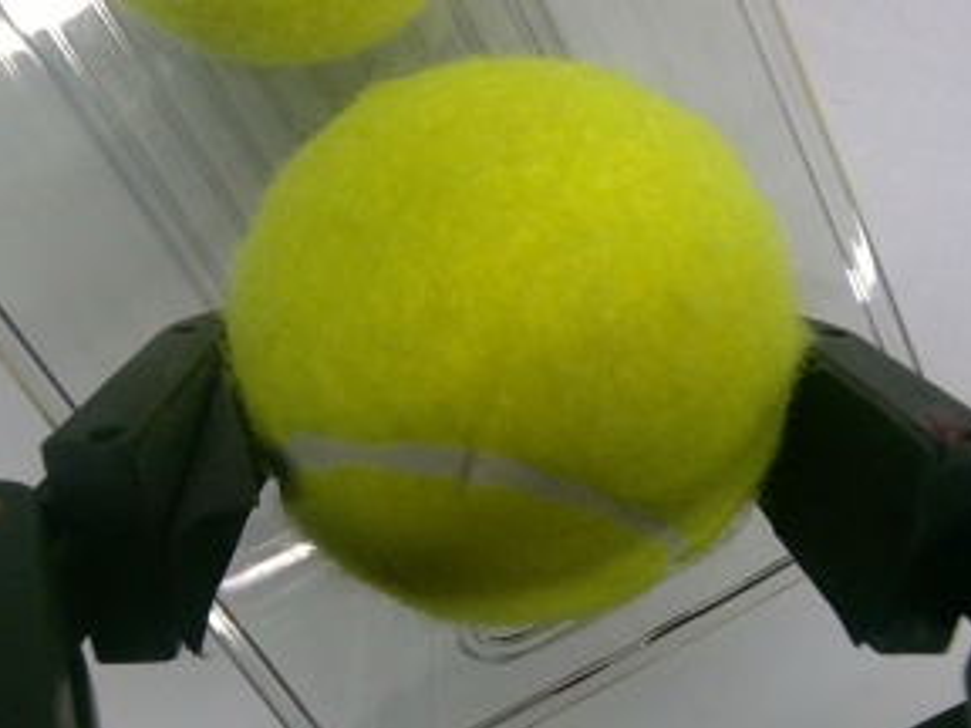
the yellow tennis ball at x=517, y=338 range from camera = 5.8 cm
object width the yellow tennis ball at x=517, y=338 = 5.3 cm
